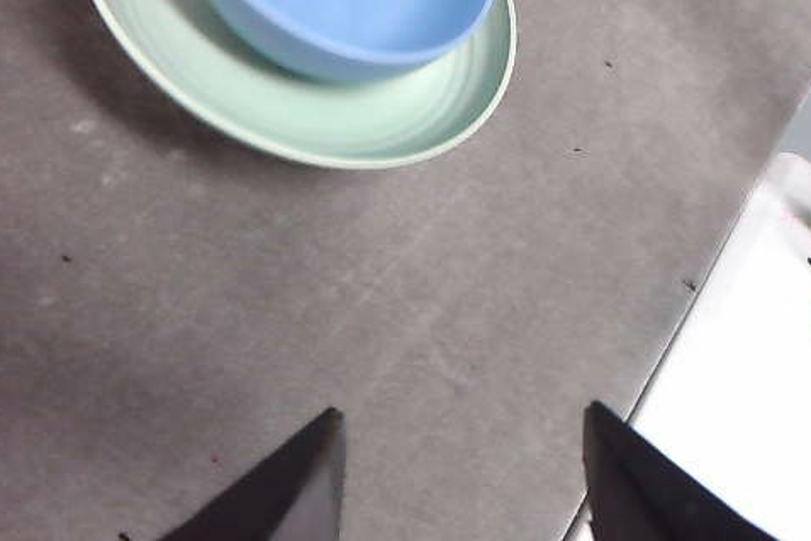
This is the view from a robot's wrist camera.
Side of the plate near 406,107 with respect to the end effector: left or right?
Left
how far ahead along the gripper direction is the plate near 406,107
319 mm
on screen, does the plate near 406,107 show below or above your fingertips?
Above
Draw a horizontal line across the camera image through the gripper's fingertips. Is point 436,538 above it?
No
